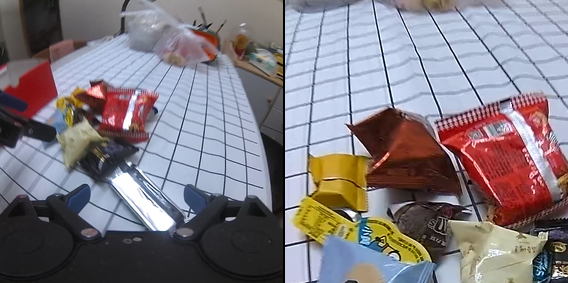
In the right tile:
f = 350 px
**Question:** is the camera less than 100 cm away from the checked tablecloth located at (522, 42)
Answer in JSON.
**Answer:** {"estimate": true}

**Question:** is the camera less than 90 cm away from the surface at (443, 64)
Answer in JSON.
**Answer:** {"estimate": true}

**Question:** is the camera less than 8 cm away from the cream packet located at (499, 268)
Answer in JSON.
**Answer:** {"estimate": false}

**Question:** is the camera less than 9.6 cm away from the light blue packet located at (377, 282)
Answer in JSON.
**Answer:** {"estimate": false}

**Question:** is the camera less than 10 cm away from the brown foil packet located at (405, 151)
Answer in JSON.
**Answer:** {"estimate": false}

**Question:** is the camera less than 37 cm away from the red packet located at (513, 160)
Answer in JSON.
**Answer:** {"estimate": true}

